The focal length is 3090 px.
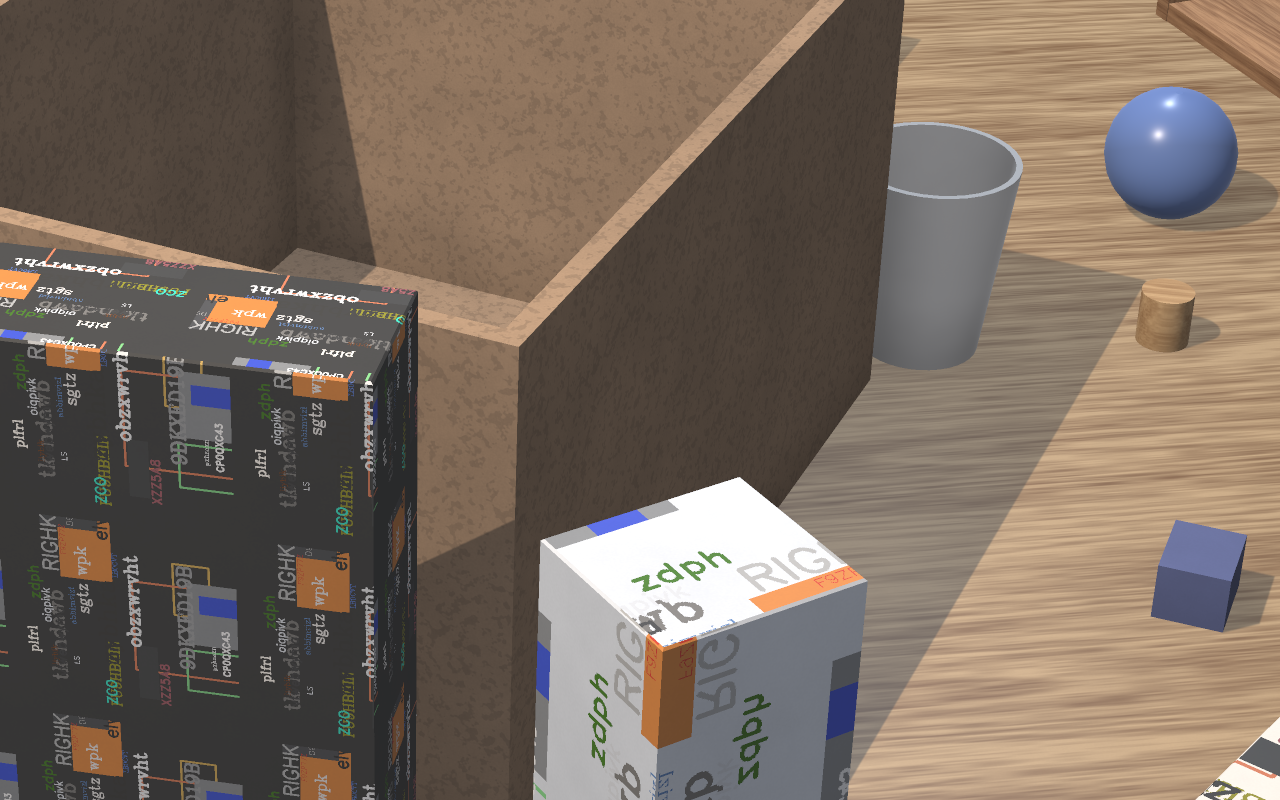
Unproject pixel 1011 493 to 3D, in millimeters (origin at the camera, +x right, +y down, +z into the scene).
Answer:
(161, 40, 1336)

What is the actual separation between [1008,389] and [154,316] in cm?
58.1

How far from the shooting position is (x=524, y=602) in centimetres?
104.4

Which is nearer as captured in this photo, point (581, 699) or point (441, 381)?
point (581, 699)

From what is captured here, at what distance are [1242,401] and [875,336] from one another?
6.70 inches

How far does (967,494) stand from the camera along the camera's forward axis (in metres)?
1.334

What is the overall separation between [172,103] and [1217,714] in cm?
51.8

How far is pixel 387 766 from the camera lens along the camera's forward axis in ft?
3.245

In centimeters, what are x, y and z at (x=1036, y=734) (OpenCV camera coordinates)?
(15.2, 12.8, 118.6)

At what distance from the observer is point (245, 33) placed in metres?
1.396

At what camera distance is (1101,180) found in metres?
1.605

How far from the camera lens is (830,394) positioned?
1356mm

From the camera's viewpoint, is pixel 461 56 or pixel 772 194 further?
pixel 461 56

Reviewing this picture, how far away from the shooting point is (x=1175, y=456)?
136.8 centimetres

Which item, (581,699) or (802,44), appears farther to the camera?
(802,44)

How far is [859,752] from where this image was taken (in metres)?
1.171

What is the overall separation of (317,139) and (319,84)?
2.9 cm
